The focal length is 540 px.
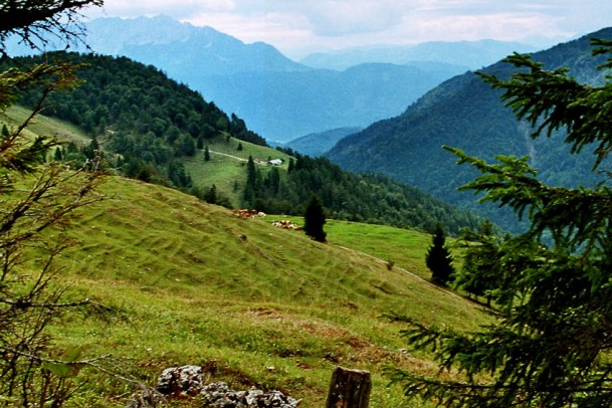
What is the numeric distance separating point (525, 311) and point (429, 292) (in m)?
50.4

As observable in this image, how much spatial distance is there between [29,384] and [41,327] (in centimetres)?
147

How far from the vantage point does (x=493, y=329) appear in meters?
6.52

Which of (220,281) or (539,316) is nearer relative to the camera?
(539,316)

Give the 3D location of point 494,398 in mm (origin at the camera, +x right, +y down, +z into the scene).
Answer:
(2212, 2297, 6773)

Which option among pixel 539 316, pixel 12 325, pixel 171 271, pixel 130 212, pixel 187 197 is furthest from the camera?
pixel 187 197

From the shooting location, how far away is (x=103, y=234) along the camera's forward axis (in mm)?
39118

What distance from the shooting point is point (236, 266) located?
43.3 metres

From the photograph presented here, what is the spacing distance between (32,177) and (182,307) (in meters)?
19.0

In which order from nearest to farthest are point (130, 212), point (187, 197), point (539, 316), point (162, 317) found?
point (539, 316)
point (162, 317)
point (130, 212)
point (187, 197)

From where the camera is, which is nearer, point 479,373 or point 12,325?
point 12,325

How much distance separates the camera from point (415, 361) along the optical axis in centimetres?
2016

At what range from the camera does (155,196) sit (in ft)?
170

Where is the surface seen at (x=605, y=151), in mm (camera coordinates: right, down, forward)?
(2994, -542, 5734)

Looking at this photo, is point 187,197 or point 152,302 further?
point 187,197

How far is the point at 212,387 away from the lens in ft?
33.4

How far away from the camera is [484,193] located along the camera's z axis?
620 centimetres

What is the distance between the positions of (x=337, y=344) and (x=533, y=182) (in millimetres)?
14800

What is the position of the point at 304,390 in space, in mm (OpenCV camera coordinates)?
(-70, 4711, 13973)

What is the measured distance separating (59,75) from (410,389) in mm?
5684

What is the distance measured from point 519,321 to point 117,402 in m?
6.38

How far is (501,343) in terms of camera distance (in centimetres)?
627

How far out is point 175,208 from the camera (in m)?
50.4
